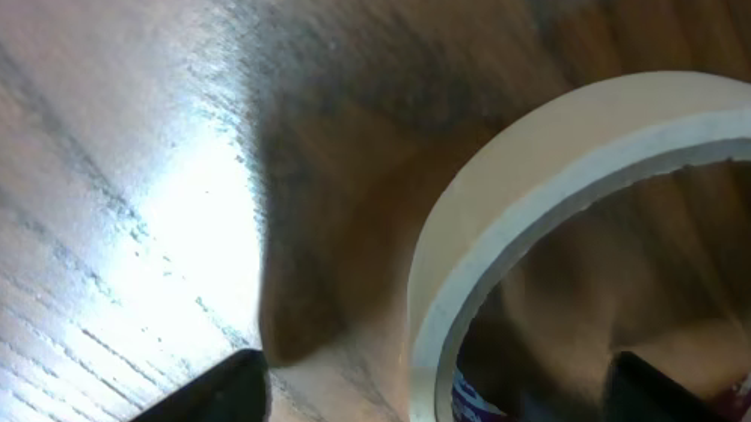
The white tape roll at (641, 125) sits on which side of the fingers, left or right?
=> right
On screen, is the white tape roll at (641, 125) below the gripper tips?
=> no
